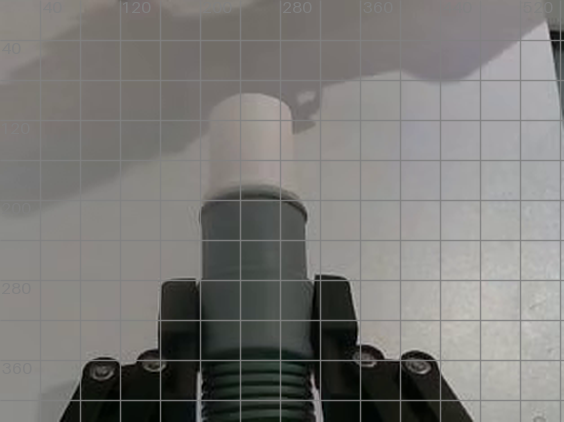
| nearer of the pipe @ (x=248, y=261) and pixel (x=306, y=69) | pipe @ (x=248, y=261) |
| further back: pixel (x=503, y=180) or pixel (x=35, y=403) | pixel (x=503, y=180) |
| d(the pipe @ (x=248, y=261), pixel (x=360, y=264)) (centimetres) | 11.9 |
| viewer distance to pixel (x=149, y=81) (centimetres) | 32.1 |
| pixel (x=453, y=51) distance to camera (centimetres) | 34.8 |
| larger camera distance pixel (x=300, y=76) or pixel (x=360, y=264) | pixel (x=300, y=76) |
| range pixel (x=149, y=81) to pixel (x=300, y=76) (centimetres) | 7.1 |
